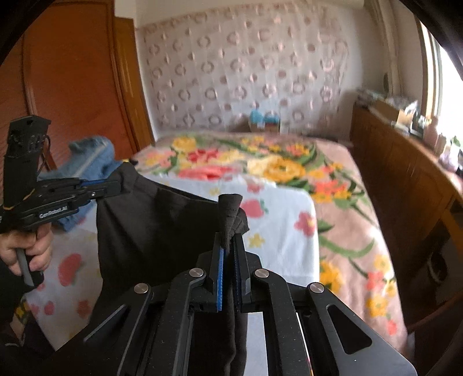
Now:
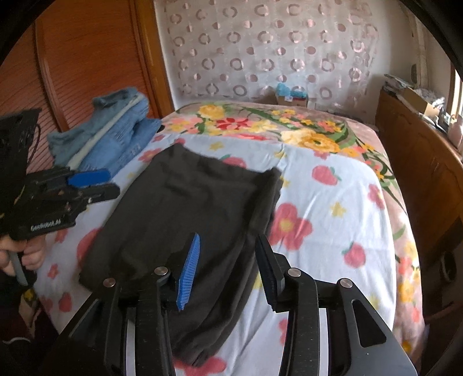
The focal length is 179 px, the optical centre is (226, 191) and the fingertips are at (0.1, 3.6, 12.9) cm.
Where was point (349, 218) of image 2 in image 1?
[267, 248]
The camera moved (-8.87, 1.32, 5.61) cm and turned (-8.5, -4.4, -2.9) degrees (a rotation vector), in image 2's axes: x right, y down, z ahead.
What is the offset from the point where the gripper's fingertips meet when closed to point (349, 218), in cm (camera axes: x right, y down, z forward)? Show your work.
Match in image 1: (267, 248)
Lens distortion: too large to triangulate
Depth ≈ 19.3 cm
Right of the camera ≈ 16.3 cm
Down from the camera ≈ 3.6 cm
From the fingertips = (right, down, depth) - fingertips = (16.3, 3.6, 19.3) - (0.1, 3.6, 12.9) = (16.2, 0.0, 6.4) cm
If I closed now, would that point be between the fingertips? no
